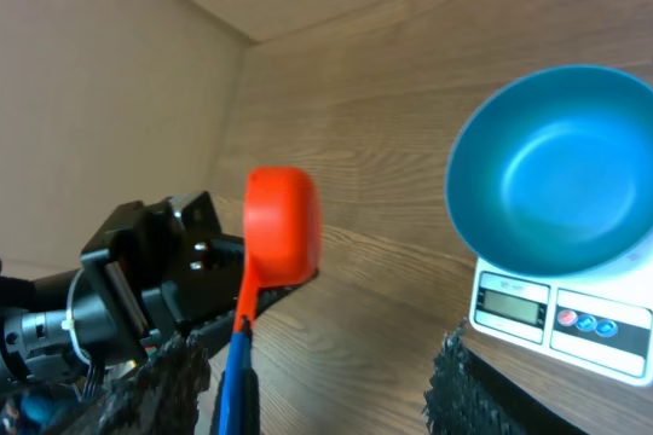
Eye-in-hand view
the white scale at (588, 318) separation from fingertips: 33.0 centimeters.
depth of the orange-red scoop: 18.1 centimeters.
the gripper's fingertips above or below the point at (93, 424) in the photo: Above.
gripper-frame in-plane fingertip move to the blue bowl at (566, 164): 21.5 centimeters right, 3.2 centimeters down.
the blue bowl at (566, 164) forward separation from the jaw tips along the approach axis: 26.4 centimeters.
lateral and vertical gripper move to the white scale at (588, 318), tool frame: 22.4 centimeters right, 14.5 centimeters down.
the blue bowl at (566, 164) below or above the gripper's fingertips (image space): Above.
